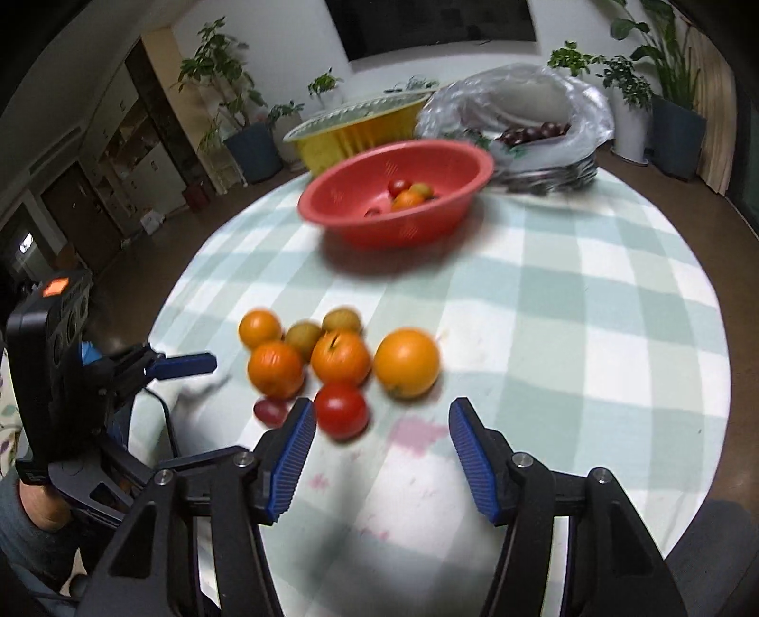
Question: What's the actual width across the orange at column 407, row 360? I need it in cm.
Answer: ~3.6 centimeters

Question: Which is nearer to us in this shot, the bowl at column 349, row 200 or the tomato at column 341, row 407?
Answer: the tomato

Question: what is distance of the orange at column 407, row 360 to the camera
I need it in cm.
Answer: ~15.0 centimeters

